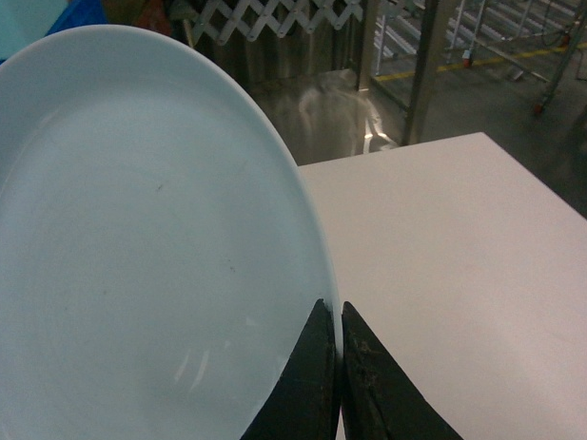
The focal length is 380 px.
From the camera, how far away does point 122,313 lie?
0.434ft

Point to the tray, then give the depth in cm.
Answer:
[148, 247], 12.9 cm

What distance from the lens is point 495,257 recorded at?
1.567 ft

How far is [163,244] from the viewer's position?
4.98 inches

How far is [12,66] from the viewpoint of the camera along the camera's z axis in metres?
0.125

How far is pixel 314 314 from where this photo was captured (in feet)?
0.288

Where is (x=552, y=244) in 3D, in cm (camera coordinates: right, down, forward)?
(33.5, 3.2, 48.8)

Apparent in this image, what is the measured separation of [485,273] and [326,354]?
0.447 m

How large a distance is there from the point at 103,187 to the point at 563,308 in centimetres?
47.7

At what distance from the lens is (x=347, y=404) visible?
3.20 inches

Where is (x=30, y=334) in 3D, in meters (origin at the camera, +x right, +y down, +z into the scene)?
(-0.100, 0.044, 0.145)

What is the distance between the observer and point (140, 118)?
13.0 centimetres

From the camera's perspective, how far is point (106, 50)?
120 millimetres

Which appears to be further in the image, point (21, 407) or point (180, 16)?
point (180, 16)

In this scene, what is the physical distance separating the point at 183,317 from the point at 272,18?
4.908 feet

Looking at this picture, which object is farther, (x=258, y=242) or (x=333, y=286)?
(x=258, y=242)

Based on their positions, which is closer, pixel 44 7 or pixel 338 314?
pixel 338 314

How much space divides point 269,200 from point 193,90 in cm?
4.2
